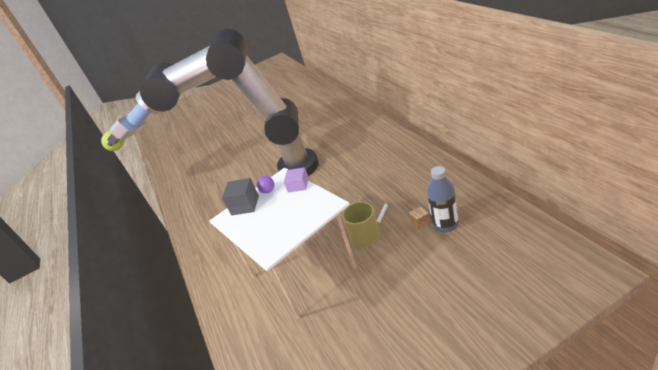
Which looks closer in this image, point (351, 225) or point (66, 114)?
point (351, 225)

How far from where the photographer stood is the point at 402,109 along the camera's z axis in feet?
5.316

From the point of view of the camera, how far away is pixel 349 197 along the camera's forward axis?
1.238 meters

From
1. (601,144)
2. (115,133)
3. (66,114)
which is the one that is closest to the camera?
(601,144)

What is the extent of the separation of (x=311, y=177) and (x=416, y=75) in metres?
0.465

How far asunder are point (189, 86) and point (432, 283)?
31.45 inches

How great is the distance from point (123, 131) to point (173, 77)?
21.0 centimetres

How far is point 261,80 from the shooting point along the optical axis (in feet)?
3.971

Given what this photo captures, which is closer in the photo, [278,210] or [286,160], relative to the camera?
[278,210]

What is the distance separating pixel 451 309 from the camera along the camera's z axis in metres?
0.893

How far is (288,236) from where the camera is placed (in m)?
0.883

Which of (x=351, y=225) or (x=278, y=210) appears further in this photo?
(x=351, y=225)

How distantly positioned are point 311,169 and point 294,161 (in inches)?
2.29

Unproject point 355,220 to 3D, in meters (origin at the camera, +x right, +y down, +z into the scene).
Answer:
(0.065, 0.088, 1.121)

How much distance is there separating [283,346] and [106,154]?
1.329 meters

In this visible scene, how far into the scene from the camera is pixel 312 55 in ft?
7.124

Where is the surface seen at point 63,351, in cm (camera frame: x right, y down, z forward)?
(-130.9, 82.0, 222.8)

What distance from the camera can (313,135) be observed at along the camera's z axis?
154.6 cm

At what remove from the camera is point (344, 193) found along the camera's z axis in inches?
49.56

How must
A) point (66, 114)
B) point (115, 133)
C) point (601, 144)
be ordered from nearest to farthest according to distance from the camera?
point (601, 144)
point (115, 133)
point (66, 114)

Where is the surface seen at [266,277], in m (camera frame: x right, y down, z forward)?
(-0.151, 0.222, 1.089)

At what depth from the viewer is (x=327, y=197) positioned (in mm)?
947

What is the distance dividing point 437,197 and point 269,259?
393mm
